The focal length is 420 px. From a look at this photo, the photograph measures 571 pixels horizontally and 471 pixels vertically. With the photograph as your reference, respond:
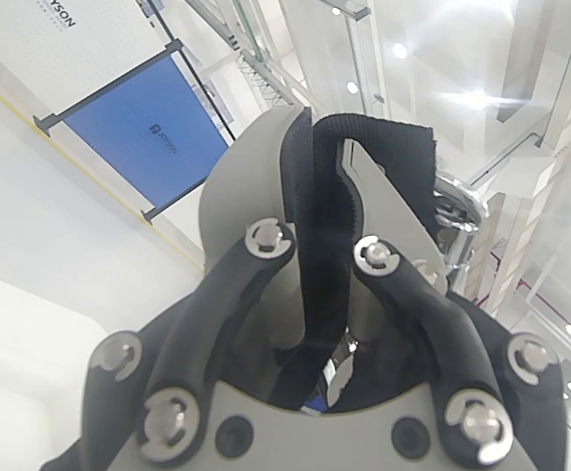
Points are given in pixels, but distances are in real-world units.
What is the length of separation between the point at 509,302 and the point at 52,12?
873.1 centimetres

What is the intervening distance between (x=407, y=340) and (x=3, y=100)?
133.71 inches

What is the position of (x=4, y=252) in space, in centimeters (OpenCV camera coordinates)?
(-128.9, 7.7, 205.0)

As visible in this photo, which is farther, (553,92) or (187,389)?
(553,92)

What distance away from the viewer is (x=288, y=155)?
0.12 m

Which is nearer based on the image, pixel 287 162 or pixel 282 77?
pixel 287 162

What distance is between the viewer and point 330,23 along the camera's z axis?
5.63 metres

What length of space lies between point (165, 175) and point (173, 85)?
0.86 meters

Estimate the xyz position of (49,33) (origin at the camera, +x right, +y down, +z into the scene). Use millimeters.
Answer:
(-1567, -1306, 2636)

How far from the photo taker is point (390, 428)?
0.222ft

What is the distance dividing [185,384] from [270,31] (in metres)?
7.75

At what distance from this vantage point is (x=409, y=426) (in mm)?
68

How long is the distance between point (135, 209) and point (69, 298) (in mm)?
1668

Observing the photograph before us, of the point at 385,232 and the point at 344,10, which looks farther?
the point at 344,10

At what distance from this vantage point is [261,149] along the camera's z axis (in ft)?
0.39

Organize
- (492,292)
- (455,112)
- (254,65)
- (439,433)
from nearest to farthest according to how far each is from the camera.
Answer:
(439,433)
(455,112)
(254,65)
(492,292)

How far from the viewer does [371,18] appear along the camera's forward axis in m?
4.74

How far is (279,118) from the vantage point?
127 millimetres

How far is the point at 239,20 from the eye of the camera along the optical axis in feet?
22.62

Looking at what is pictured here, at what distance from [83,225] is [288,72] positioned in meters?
5.39

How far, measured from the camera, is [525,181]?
16.516 ft

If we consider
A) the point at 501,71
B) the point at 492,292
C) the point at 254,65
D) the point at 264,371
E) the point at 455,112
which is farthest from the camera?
the point at 492,292

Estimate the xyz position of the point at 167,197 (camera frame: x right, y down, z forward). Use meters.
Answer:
(-1.078, -0.355, 3.935)
